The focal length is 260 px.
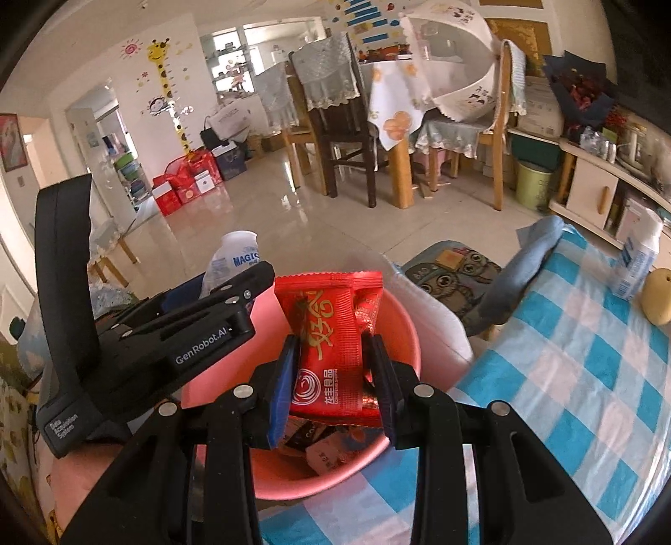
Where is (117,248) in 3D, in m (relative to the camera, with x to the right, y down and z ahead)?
(-2.536, -0.337, 2.145)

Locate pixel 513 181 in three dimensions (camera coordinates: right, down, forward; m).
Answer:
(1.057, -0.579, 1.219)

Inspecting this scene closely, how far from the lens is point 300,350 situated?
105mm

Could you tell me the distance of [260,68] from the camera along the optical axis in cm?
295.7

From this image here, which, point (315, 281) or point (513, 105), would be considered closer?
point (315, 281)

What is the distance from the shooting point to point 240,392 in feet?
0.237

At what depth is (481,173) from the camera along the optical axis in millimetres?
1498

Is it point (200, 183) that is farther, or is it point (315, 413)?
point (200, 183)

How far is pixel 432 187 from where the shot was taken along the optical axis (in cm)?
140.7

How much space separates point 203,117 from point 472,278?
318.0cm

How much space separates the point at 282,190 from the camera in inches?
75.69

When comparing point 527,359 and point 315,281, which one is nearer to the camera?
point 315,281

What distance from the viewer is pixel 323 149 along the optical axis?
1.380 meters

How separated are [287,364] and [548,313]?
0.987ft

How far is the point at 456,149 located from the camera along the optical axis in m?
1.103

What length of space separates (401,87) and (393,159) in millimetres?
372

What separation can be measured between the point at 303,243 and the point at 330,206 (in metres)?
0.363
